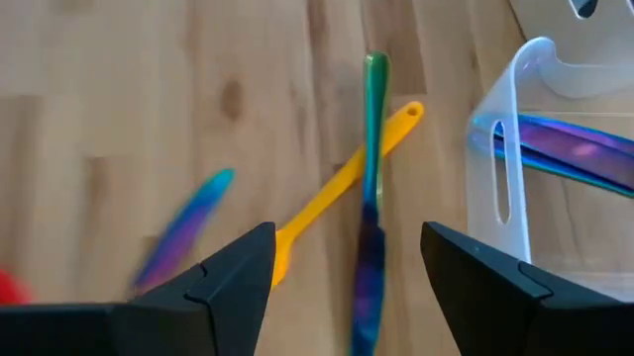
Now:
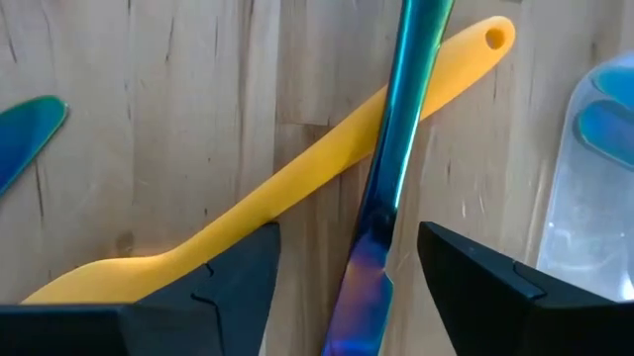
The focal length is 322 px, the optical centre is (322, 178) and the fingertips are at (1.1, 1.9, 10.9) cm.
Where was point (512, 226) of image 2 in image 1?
[448, 196]
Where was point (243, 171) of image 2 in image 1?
[307, 190]
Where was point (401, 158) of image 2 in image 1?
[377, 169]
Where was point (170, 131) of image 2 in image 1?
[274, 175]
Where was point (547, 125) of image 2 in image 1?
[454, 145]
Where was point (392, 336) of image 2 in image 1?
[393, 260]
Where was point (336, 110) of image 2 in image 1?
[345, 156]
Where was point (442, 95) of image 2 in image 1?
[392, 142]
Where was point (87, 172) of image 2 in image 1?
[243, 199]
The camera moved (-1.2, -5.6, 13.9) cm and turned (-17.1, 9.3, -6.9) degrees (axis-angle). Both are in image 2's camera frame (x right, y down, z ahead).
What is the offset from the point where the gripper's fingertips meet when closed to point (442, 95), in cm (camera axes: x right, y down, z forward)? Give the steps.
In image 1: (392, 142)
Lens distortion: small
With the camera's turn undone = (392, 142) rotated by (17.1, -9.3, 6.9) degrees = (352, 47)
Disparity in x = 352 - 442 = -90 px
Pixels from centre = 352 - 322 = 30 px
Depth = (focal length * move right - pixels from centre * move ahead) / disparity = (322 * (-1.2) - 30 * 13.9) / (-90) = (-386.4 - 417) / (-90) = -803.4 / (-90) = 8.9 cm
Right of the camera = (x - centre x) * depth / focal length = (442 - 322) * 8.9 / 322 = 3.3 cm
Down from the camera = (y - centre y) * depth / focal length = (95 - 178) * 8.9 / 322 = -2.3 cm
Offset = (right, down, depth) - fingertips = (3.3, -2.3, 8.9) - (1.1, 1.9, 10.9) = (2.2, -4.2, -2.0) cm
Between the fingers? no
